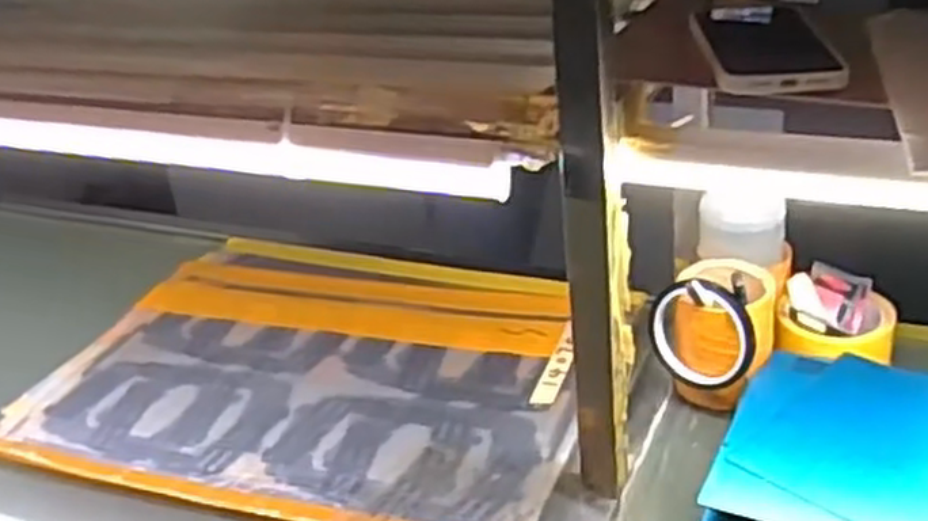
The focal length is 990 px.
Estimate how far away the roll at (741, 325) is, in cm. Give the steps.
Edges: (703, 278), (704, 389)
Physical size ~ 9.0 cm
Apparent size = sqrt((704 - 703)**2 + (389 - 278)**2) = 111 px
Distance = focal length * physical size / apparent size = 990 * 9.0 / 111 = 80.3 cm
